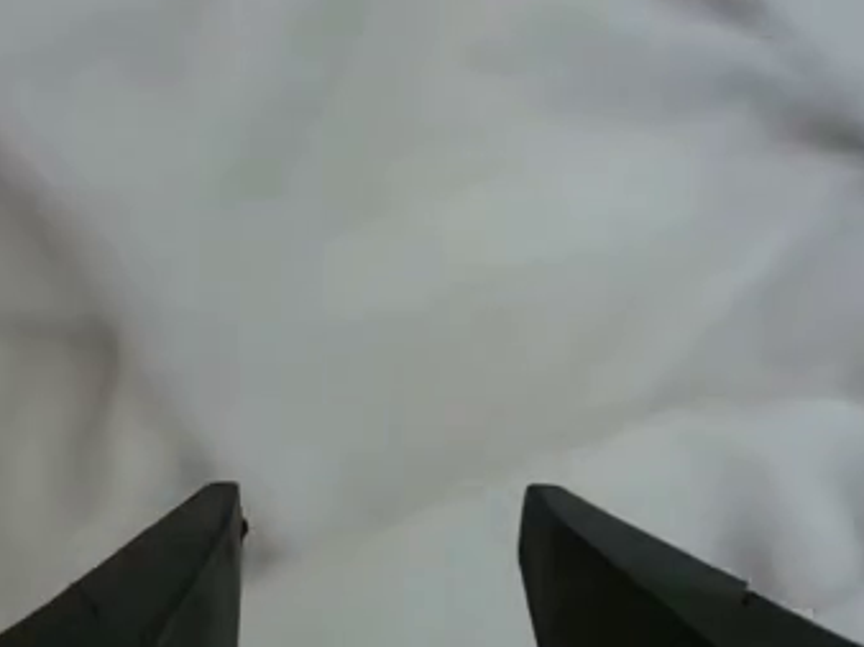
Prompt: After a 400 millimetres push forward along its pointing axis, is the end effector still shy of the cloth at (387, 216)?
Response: no

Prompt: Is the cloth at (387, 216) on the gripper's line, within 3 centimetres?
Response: yes

